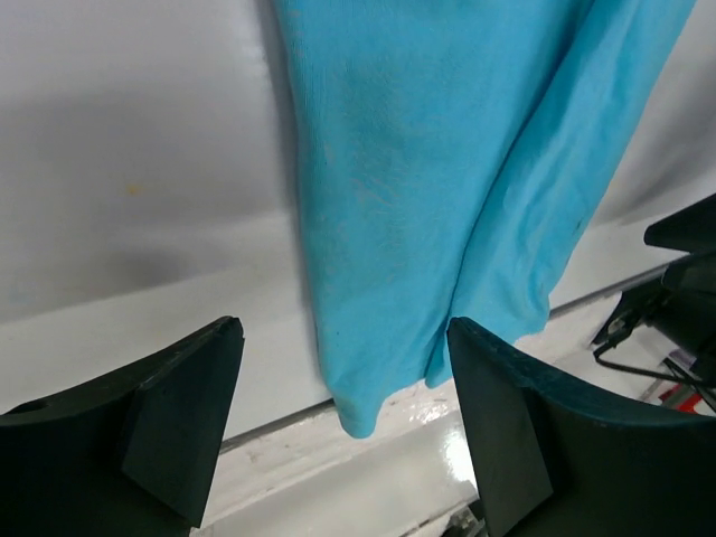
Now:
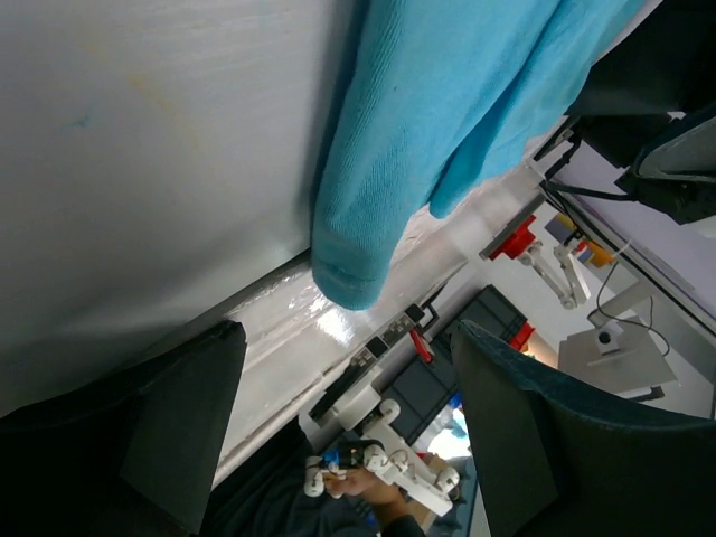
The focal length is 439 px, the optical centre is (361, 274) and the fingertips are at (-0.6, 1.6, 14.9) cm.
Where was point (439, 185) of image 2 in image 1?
[428, 366]
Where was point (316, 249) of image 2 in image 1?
[333, 399]
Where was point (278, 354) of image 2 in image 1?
[335, 473]
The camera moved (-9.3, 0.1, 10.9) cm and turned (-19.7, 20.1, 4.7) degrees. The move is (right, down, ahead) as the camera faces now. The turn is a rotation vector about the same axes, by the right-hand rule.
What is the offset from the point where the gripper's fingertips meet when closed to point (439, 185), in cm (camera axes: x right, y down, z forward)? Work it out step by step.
In image 1: (428, 366)
Lens distortion: small
With the camera's turn undone = (428, 366) rotated by (19.7, -20.1, -4.7) degrees = (272, 213)
Parallax in x = 272 - 439 = -167 px
Pixels from centre = 272 - 361 = -89 px
Depth = (focal length · move right - pixels from centre · move ahead) / parallax = (439 · (-9.3) - (-89) · 10.9) / (-167) = (-4082.7 - (-970.1)) / (-167) = -3112.6 / (-167) = 18.6 cm
Right of the camera = (x - centre x) · depth / focal length = (439 - 361) · 18.6 / 439 = 3.3 cm
Down from the camera = (y - centre y) · depth / focal length = (185 - 274) · 18.6 / 439 = -3.8 cm
Offset = (right, down, depth) - fingertips = (3.3, -3.8, 18.6) - (-0.6, 1.6, 14.9) = (3.9, -5.4, 3.7) cm
Between the fingers? no
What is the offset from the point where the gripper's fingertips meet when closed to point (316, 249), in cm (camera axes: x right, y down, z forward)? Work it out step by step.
In image 1: (333, 399)
Lens distortion: small
With the camera's turn undone = (333, 399) rotated by (19.7, -20.1, -4.7) degrees = (176, 256)
Parallax in x = 176 - 316 = -140 px
Pixels from centre = 176 - 361 = -185 px
Depth = (focal length · move right - pixels from centre · move ahead) / parallax = (439 · (-9.3) - (-185) · 10.9) / (-140) = (-4082.7 - (-2016.5)) / (-140) = -2066.2 / (-140) = 14.8 cm
Right of the camera = (x - centre x) · depth / focal length = (316 - 361) · 14.8 / 439 = -1.5 cm
Down from the camera = (y - centre y) · depth / focal length = (249 - 274) · 14.8 / 439 = -0.8 cm
Offset = (right, down, depth) - fingertips = (-1.5, -0.8, 14.8) - (-0.6, 1.6, 14.9) = (-0.9, -2.4, -0.1) cm
Between the fingers? no
